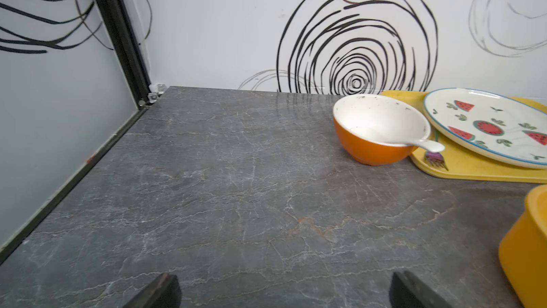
From the tips of the fingers, how far is it to the fork? I need it in cm.
29.5 centimeters.
Determine if the orange bowl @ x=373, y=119 is positioned left of the end effector. Answer yes or no.
No.
For alignment with the tray @ x=468, y=166, what lateral step should the arm take? I need it in cm.
25.0 centimeters right.
From the wrist camera, does the white blue-rimmed plate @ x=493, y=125 show up left or right of the gripper?
Right.
